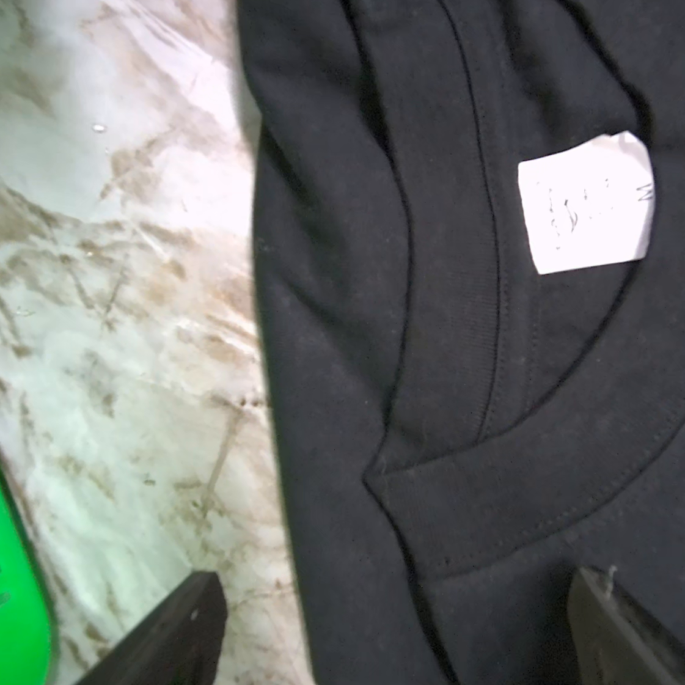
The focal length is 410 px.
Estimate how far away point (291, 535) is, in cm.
11.7
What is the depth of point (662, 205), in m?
0.103
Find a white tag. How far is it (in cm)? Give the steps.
Position in the image: (585, 187)
Endpoints: (524, 212), (653, 192)
Size in pixels = sqrt((653 - 524)**2 + (212 - 192)**2) = 131 px
Physical size ~ 3.2 cm
Distance = focal length * physical size / size in pixels = 410 * 3.2 / 131 = 10.0 cm
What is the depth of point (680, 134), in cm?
10.0
